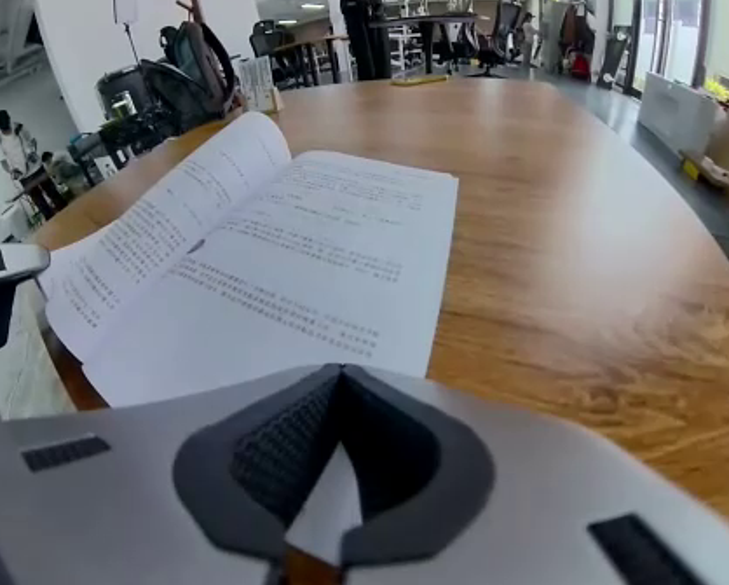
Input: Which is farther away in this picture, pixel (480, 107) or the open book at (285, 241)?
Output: pixel (480, 107)
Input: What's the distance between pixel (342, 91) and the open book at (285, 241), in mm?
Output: I'd say 677 mm.
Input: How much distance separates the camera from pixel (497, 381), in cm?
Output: Approximately 11.5 cm.
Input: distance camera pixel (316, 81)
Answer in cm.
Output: 284.7 cm or so.
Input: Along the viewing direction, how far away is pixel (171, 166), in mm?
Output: Roughly 366 mm.
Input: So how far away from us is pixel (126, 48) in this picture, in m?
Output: Close to 1.378 m.
